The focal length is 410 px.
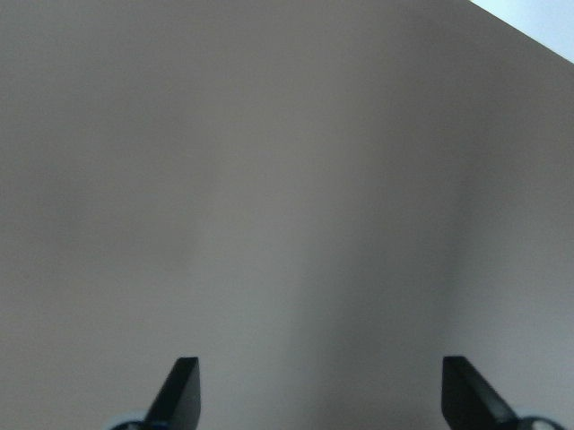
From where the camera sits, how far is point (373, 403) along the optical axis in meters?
0.304

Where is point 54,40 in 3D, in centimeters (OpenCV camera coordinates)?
(-14.8, -11.0, 26.2)

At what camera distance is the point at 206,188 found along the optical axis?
0.916ft

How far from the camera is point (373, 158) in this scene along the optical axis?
1.073 ft

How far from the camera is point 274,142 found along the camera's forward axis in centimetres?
30.3

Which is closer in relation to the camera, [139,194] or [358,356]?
[139,194]

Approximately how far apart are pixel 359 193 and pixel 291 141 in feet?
0.223

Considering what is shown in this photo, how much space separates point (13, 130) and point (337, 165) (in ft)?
0.696

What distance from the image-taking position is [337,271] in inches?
12.19

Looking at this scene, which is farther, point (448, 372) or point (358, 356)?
point (358, 356)

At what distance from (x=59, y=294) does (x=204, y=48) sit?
0.188 metres

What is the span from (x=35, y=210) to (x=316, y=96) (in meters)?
0.205

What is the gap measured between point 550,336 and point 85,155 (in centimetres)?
40.9

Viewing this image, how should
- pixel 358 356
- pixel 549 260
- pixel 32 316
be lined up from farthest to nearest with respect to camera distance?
pixel 549 260
pixel 358 356
pixel 32 316

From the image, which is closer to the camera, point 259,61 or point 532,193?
point 259,61

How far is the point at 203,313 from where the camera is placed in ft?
0.877

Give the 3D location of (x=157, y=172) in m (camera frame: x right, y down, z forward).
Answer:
(-0.085, -0.027, 0.269)

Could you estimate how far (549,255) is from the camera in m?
0.392

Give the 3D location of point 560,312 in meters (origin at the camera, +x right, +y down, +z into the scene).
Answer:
(0.254, 0.092, 0.384)

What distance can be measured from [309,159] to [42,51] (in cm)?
18.7

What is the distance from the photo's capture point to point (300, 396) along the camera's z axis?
287mm

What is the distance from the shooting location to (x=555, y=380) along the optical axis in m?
0.365

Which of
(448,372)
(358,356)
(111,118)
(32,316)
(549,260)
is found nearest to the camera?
(448,372)
